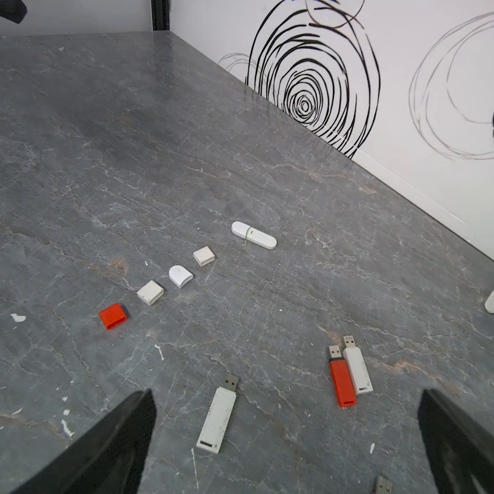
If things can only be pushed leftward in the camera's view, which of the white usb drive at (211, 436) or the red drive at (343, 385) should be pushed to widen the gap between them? The white usb drive.
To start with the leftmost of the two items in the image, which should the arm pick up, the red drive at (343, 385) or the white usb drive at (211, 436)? The white usb drive.
